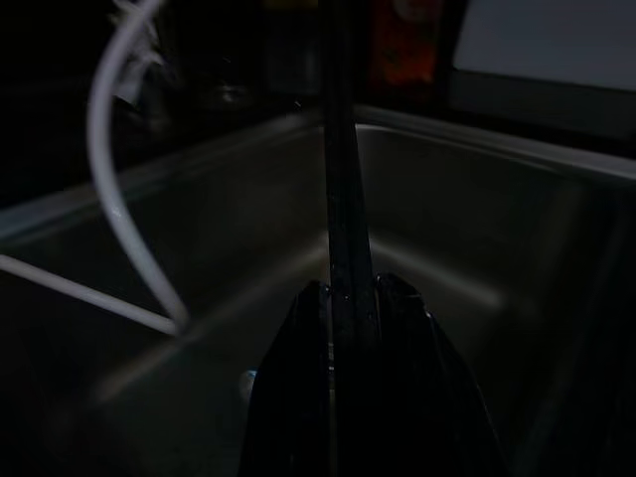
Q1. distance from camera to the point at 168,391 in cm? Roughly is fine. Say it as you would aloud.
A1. forty-one centimetres

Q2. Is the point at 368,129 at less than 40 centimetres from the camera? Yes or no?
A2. no

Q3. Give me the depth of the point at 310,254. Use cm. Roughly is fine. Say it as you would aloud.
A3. fifty-seven centimetres

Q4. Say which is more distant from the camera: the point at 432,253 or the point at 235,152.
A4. the point at 432,253

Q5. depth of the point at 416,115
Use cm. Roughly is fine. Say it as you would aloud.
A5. fifty-one centimetres

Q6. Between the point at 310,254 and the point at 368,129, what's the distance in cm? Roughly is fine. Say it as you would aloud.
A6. nineteen centimetres

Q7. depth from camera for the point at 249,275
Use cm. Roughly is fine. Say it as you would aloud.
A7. fifty-two centimetres

